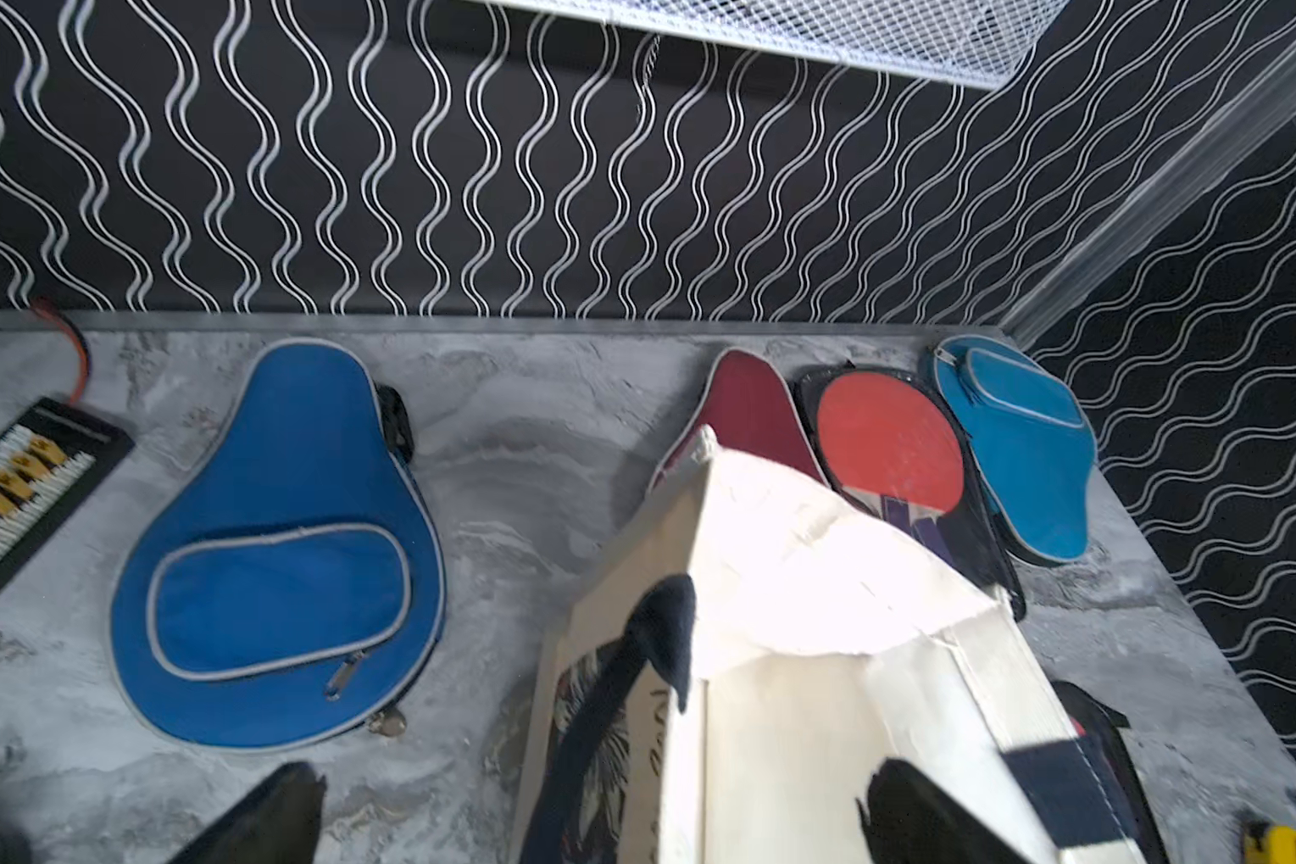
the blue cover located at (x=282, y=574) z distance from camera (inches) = 14.2
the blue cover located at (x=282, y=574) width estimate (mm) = 195
